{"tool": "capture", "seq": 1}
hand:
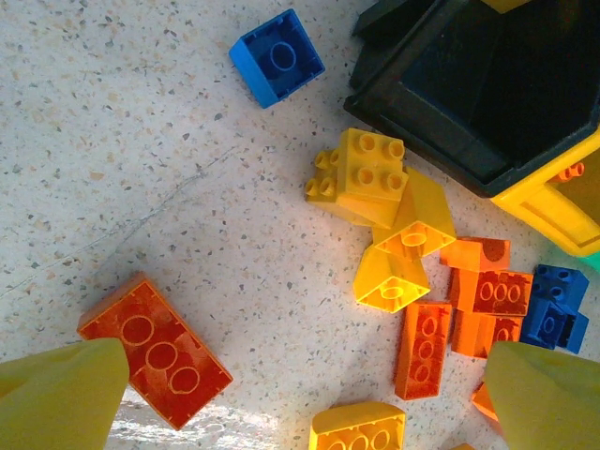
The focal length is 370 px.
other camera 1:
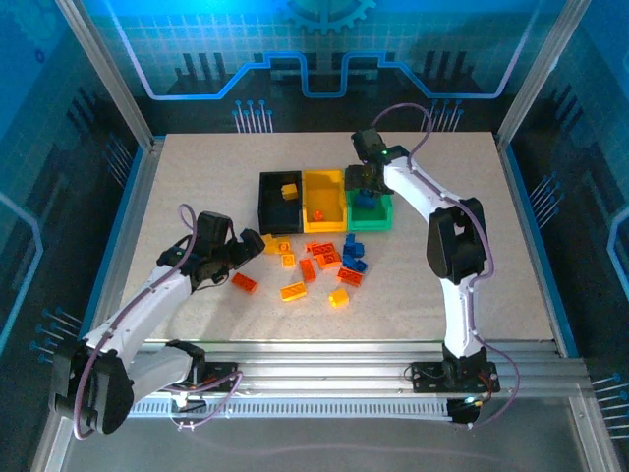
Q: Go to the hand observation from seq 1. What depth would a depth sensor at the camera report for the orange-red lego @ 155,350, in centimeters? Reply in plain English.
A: From the lens, the orange-red lego @ 155,350 is about 15.5 cm away.
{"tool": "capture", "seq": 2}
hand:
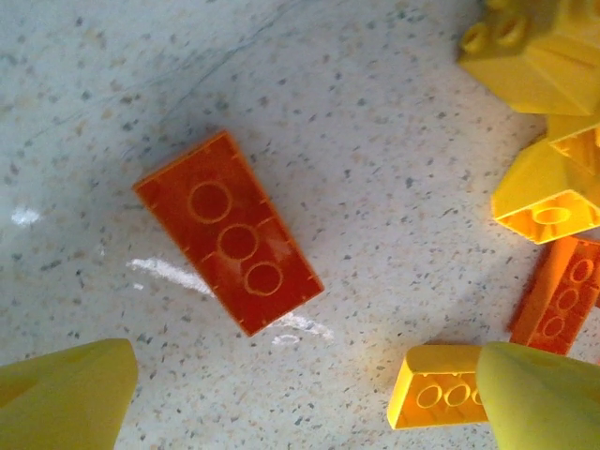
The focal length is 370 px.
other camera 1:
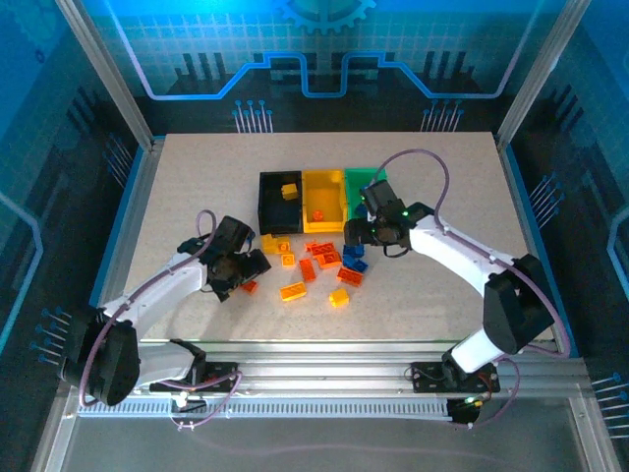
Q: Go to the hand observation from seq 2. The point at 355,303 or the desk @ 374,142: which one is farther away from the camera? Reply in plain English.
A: Between the point at 355,303 and the desk @ 374,142, the more distant from the lens is the point at 355,303.
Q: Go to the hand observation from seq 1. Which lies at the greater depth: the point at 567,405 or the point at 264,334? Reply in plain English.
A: When the point at 567,405 and the point at 264,334 are compared by camera distance, the farther is the point at 264,334.
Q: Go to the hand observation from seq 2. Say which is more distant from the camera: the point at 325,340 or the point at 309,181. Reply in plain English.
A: Measured from the camera, the farther of the point at 325,340 and the point at 309,181 is the point at 325,340.
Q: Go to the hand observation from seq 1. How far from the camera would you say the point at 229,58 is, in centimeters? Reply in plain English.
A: In camera coordinates, the point at 229,58 has a depth of 17.9 cm.
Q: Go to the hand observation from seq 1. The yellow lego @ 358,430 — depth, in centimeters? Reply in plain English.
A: The distance between the lens and the yellow lego @ 358,430 is 21.2 cm.
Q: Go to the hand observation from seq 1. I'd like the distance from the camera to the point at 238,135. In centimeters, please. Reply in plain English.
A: In camera coordinates, the point at 238,135 has a depth of 18.5 cm.
